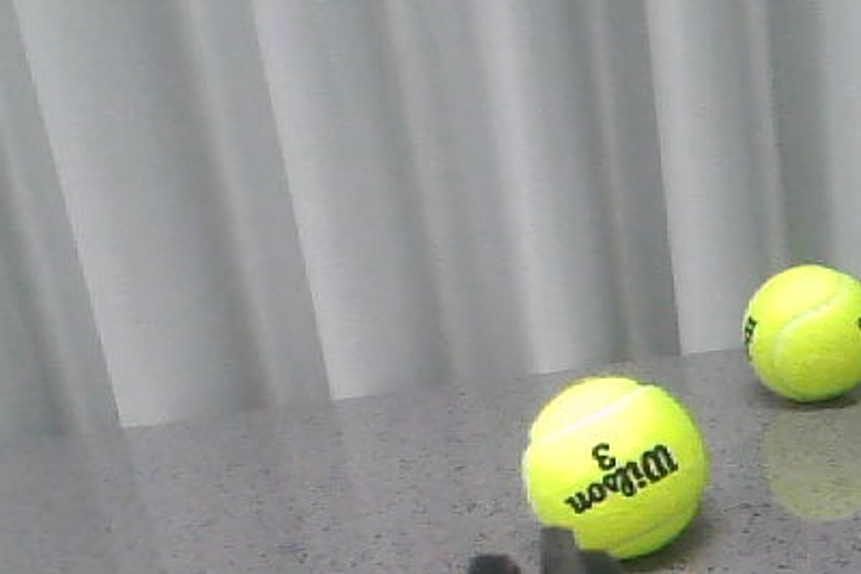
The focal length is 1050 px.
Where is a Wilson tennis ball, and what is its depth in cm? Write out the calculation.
Location: (616, 467)
Endpoints: (528, 440), (702, 490)
Size in the image = √((702 − 528)² + (490 − 440)²) = 181 px
Physical size ≈ 6.5 cm
Depth = focal length × physical size ÷ size in the image = 1050 × 6.5 ÷ 181 = 37.7 cm
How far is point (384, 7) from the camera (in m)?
0.638
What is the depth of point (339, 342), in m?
0.669
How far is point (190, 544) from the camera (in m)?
0.480
